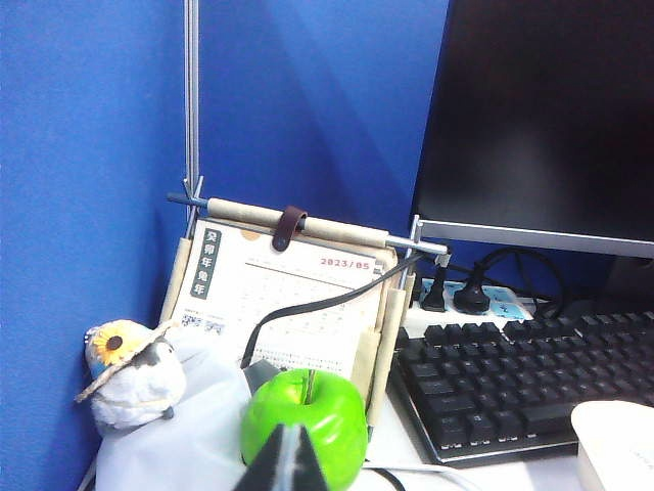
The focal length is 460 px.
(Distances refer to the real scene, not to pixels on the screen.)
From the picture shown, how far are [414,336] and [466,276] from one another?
0.489ft

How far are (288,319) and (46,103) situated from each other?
8.72 inches

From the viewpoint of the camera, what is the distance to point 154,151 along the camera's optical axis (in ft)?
1.337

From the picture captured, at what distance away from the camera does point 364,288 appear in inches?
13.48

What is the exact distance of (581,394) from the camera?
0.392m

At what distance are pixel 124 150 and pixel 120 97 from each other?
0.037m

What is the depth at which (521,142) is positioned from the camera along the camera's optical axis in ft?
1.320

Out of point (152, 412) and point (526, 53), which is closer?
point (152, 412)

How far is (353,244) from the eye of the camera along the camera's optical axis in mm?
378

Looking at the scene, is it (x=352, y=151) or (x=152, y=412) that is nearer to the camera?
(x=152, y=412)

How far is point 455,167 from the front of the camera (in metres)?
0.409

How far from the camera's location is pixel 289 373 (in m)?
0.317

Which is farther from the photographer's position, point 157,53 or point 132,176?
point 157,53

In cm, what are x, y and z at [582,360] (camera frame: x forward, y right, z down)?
(43.1, 22.8, 10.5)

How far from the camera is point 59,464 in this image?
0.906 ft

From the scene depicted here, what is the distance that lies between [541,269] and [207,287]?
42.7 centimetres

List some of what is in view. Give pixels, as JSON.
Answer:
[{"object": "green apple", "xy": [306, 421]}]

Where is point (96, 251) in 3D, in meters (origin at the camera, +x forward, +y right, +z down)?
(0.306, -0.157, 0.003)
